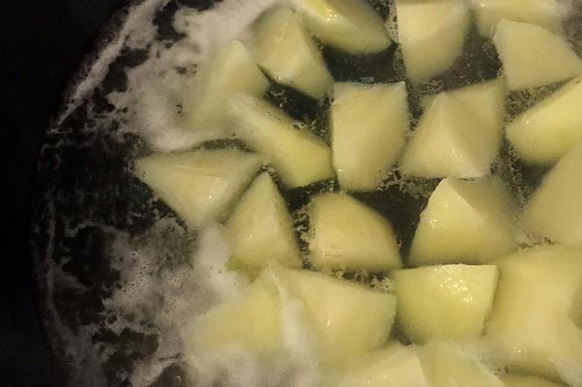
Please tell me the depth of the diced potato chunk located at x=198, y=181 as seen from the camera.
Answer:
12.6 inches.
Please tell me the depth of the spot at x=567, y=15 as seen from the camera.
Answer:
14.2 inches.
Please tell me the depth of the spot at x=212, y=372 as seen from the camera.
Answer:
11.9 inches.
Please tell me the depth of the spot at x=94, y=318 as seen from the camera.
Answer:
12.1 inches.
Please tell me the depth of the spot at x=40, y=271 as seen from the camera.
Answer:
12.3 inches.
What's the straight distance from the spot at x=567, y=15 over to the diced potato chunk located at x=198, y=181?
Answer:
Best guess: 5.5 inches.
